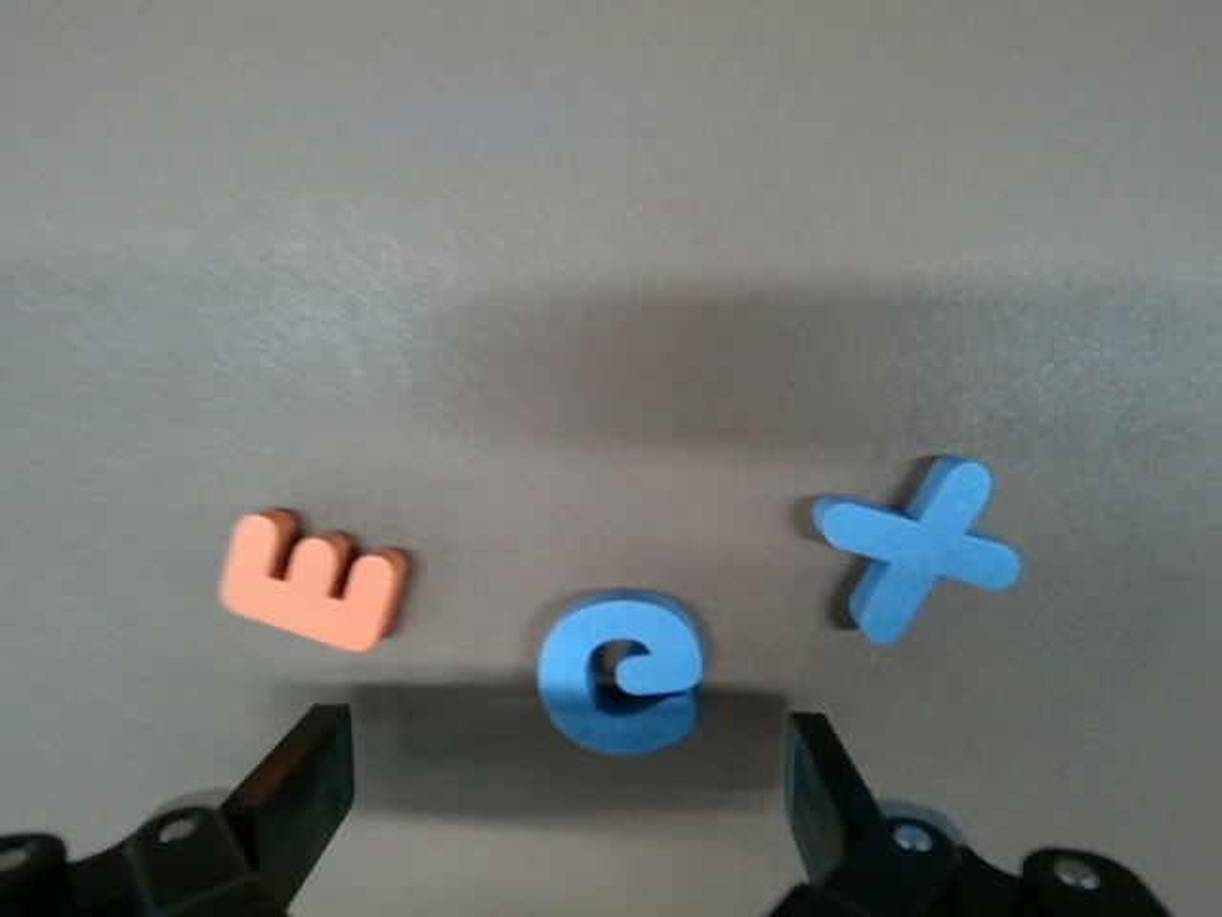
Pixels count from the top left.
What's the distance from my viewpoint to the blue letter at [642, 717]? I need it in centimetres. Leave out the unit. 14.6
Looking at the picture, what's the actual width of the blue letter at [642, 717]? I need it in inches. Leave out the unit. 1.2
